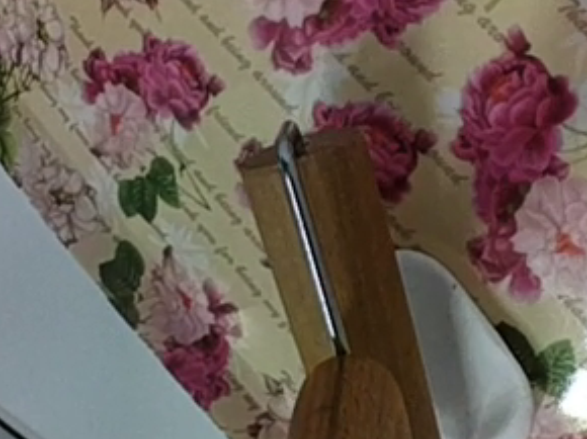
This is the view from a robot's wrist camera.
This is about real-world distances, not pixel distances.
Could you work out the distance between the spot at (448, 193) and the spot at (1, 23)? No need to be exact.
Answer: 20 centimeters
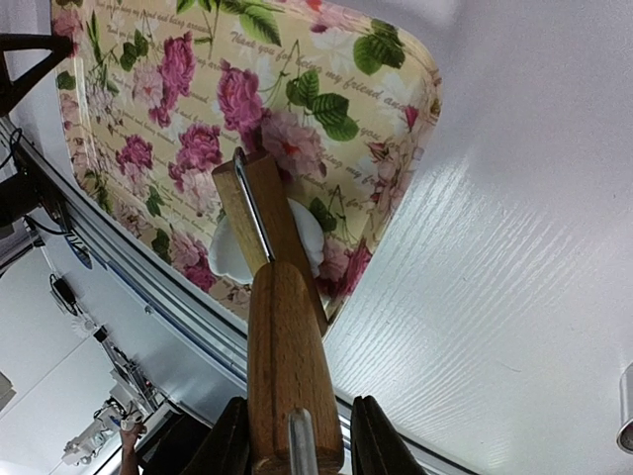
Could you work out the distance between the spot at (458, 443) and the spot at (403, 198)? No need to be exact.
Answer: 22 centimeters
